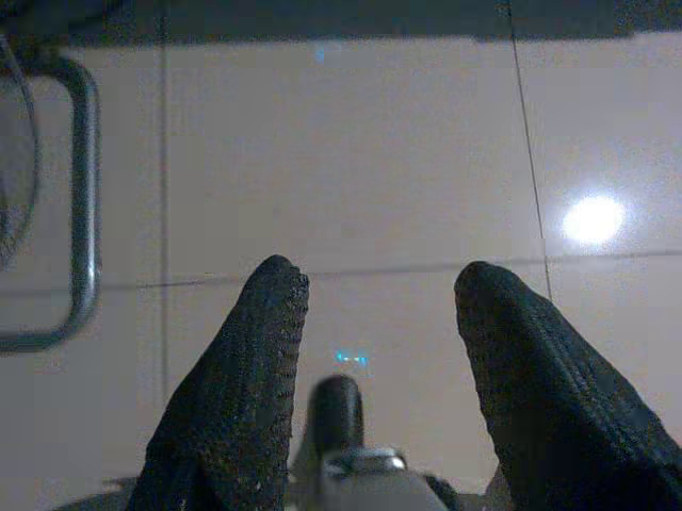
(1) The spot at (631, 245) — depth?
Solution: 68 centimetres
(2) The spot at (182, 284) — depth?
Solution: 62 centimetres
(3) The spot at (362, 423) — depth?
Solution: 61 centimetres
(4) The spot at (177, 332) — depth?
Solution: 61 centimetres
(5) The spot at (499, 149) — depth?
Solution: 69 centimetres
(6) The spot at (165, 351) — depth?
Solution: 60 centimetres
